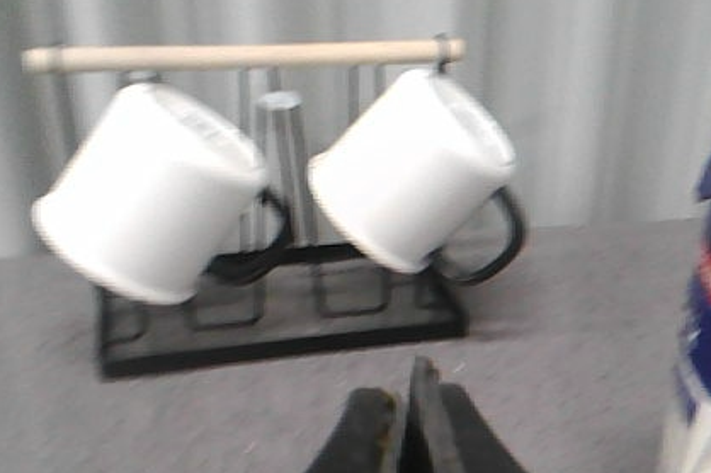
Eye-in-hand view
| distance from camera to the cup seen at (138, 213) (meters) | 0.421 |
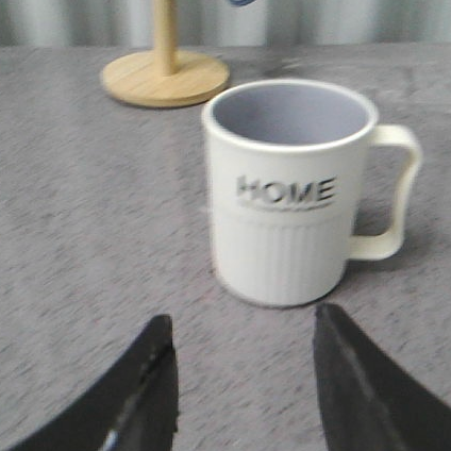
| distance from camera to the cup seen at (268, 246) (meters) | 0.258 |
